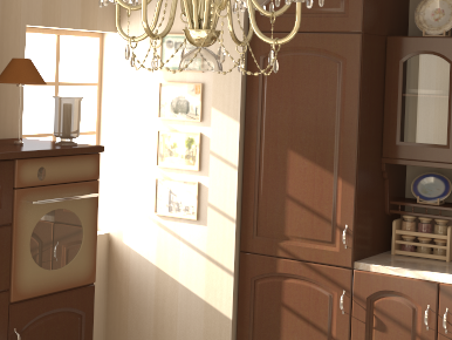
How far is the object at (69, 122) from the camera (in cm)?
477.5
